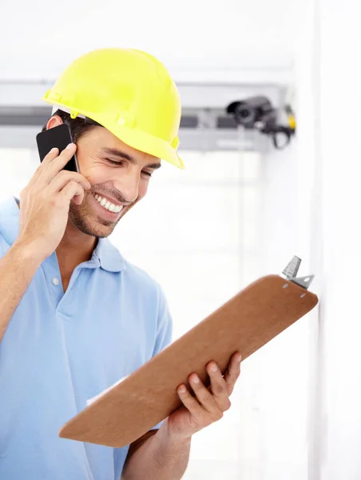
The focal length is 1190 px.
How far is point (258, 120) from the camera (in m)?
2.535
